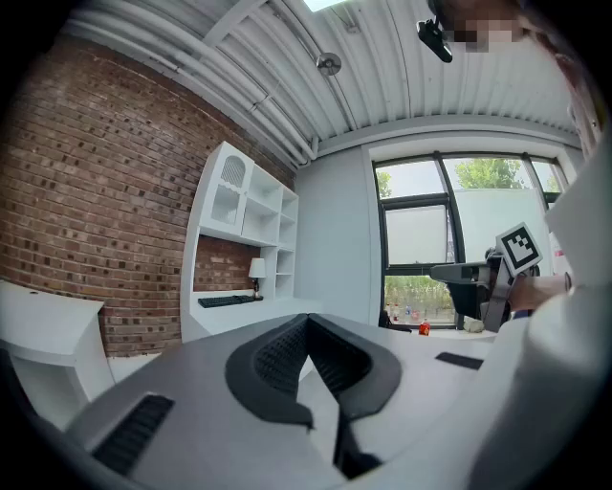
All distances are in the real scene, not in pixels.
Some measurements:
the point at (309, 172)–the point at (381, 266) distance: 1.61 m.
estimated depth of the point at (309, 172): 2.02 m.
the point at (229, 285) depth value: 1.19 m.
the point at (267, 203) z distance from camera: 1.45 m.
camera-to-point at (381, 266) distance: 1.36 m.
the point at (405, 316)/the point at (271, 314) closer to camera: The point at (271, 314).
